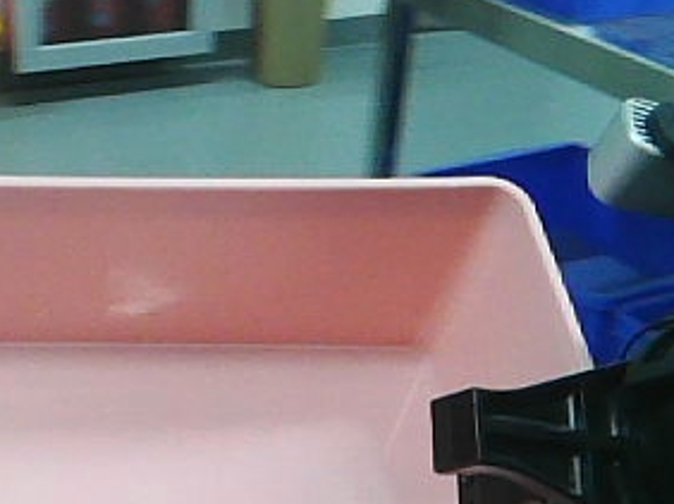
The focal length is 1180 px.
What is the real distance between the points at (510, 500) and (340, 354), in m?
0.12
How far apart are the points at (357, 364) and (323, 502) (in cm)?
6.5
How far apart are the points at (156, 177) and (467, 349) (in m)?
0.14
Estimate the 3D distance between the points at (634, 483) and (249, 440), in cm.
16.9
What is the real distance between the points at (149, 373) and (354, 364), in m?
0.08
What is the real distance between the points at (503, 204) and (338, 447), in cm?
11.4
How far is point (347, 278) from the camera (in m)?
0.45
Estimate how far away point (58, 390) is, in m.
0.47
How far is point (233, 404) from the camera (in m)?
0.47
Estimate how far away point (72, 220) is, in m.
0.42
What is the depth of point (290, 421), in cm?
46.4
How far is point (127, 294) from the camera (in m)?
0.46
